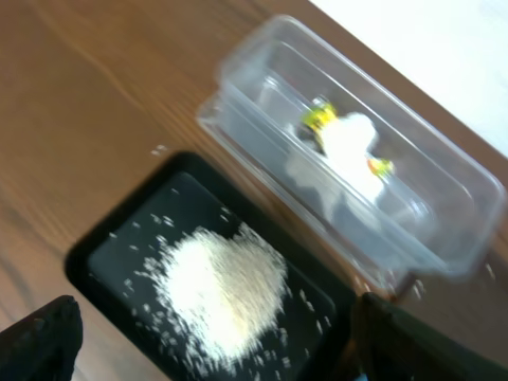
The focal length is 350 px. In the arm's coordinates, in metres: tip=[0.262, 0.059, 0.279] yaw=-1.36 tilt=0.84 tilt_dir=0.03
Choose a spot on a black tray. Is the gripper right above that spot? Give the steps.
Black tray: pixel (186, 195)
Going straight down, the gripper lands at: (158, 320)
Error right in the image: about 0.025 m
Error up in the image: about 0.140 m
Image right, in the arm's axes = (cos(yaw), sin(yaw)) = (cos(-1.36), sin(-1.36)) = (0.209, -0.978)
Image up, in the arm's axes = (-sin(yaw), cos(yaw)) = (0.978, 0.209)
Move = error right * image right + error up * image up = 0.025 * (0.209, -0.978) + 0.140 * (0.978, 0.209) = (0.142, 0.005) m
Goal = tip + move = (0.262, 0.059) + (0.142, 0.005) = (0.404, 0.064) m
Distance to move = sqrt(0.142^2 + 0.005^2) = 0.142 m
Lined up (within 0.02 m)? 0.142 >= 0.02, so no
